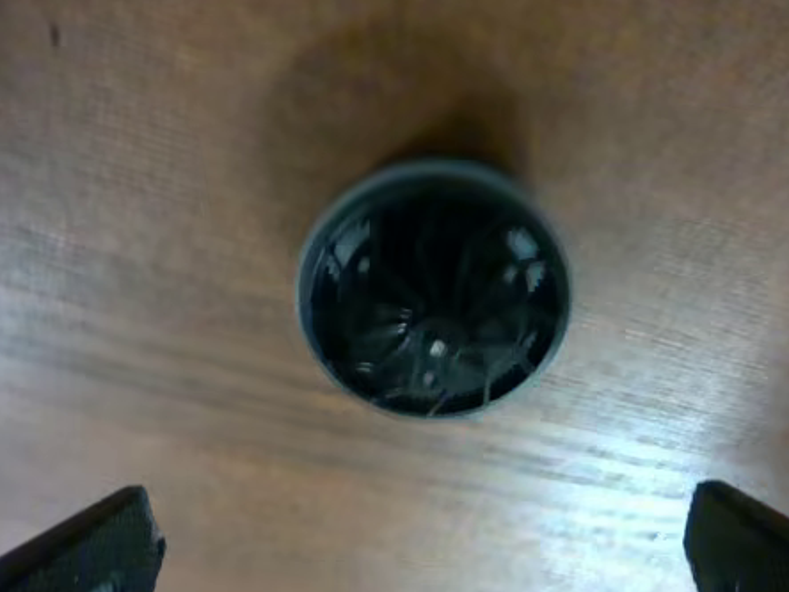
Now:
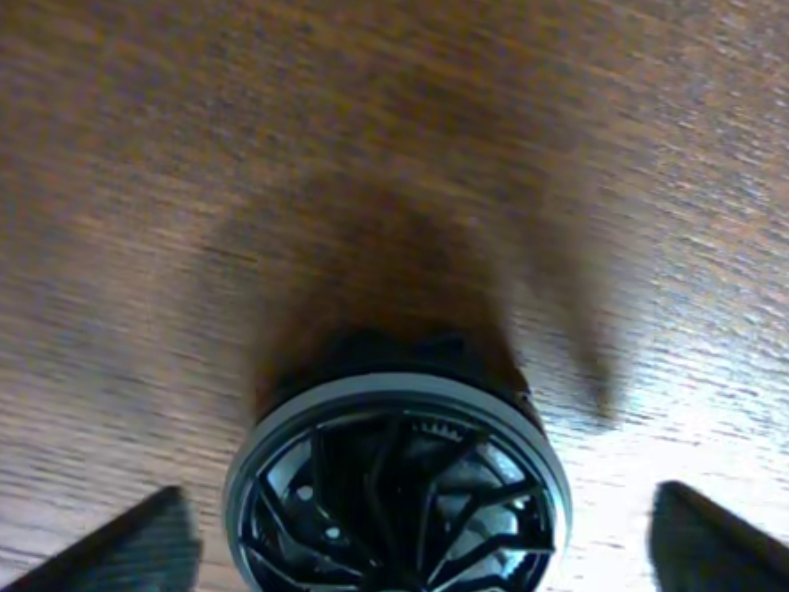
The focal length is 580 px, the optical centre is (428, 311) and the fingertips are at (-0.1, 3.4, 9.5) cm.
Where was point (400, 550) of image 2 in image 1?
[441, 296]
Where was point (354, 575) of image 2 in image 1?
[404, 311]
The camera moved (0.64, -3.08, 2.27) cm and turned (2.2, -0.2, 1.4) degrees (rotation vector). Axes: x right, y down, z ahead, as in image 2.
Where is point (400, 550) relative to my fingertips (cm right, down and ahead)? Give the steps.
Match in image 1: (441, 296)
Lens distortion: small
With the camera's turn undone = (441, 296) rotated by (-2.2, 0.2, -1.4) degrees = (443, 318)
Parallax in y = 318 − 550 = -232 px
Pixels from centre = 318 − 311 = 7 px
Depth = (focal length × move down − pixels from centre × move ahead) / parallax = (580 × (-3.08) − 7 × 2.27) / (-232) = (-1786.4 − 15.89) / (-232) = -1802.29 / (-232) = 7.8 cm
Right of the camera = (x − centre x) × depth / focal length = (400 − 428) × 7.8 / 580 = -0.4 cm
Down from the camera = (y − centre y) × depth / focal length = (550 − 311) × 7.8 / 580 = 3.2 cm
Offset = (right, down, depth) − fingertips = (-0.4, 3.2, 7.8) − (-0.1, 3.4, 9.5) = (-0.3, -0.2, -1.7) cm
If I closed now, would that point be between the fingertips? yes
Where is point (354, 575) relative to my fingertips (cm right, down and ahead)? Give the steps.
Match in image 1: (404, 311)
Lens distortion: small
With the camera's turn undone = (404, 311) rotated by (-2.2, 0.2, -1.4) degrees = (406, 334)
Parallax in y = 334 − 575 = -241 px
Pixels from centre = 334 − 311 = 23 px
Depth = (focal length × move down − pixels from centre × move ahead) / parallax = (580 × (-3.08) − 23 × 2.27) / (-241) = (-1786.4 − 52.21) / (-241) = -1838.61 / (-241) = 7.6 cm
Right of the camera = (x − centre x) × depth / focal length = (354 − 428) × 7.6 / 580 = -1.0 cm
Down from the camera = (y − centre y) × depth / focal length = (575 − 311) × 7.6 / 580 = 3.5 cm
Offset = (right, down, depth) − fingertips = (-1.0, 3.5, 7.6) − (-0.1, 3.4, 9.5) = (-0.9, 0.1, -1.9) cm
If I closed now, would that point be between the fingertips? yes
